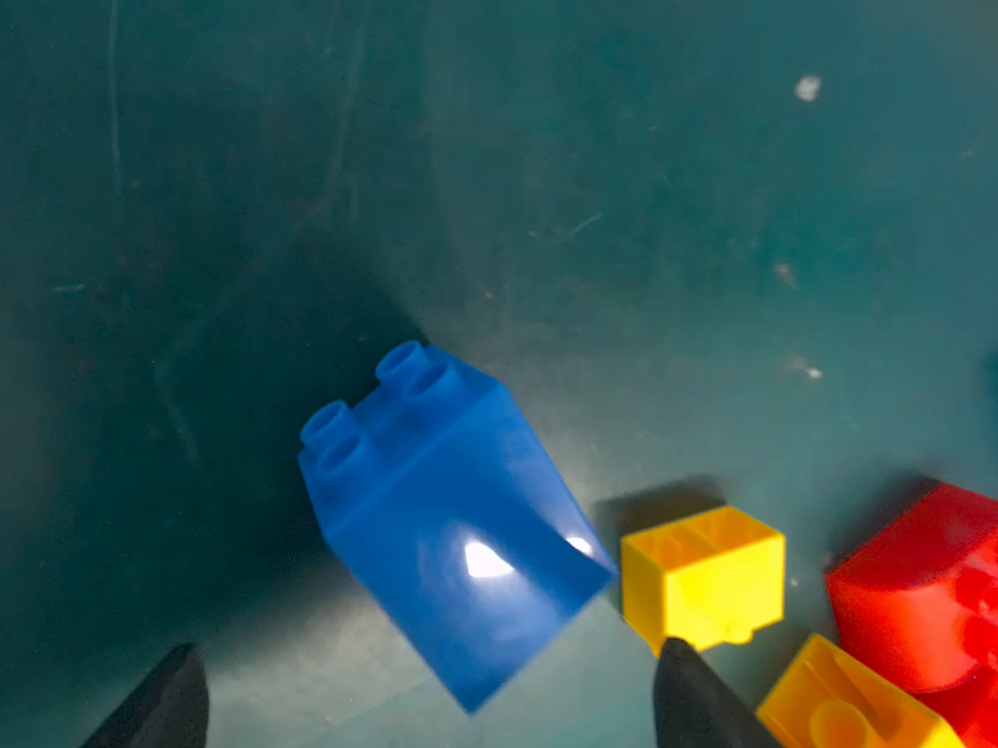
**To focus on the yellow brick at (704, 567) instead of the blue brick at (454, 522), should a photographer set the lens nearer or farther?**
Farther

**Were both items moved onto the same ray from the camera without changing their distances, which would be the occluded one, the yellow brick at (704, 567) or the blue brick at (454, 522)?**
The yellow brick

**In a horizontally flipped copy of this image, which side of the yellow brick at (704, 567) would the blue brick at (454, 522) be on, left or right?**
Right

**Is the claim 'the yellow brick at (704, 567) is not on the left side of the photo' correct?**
Yes

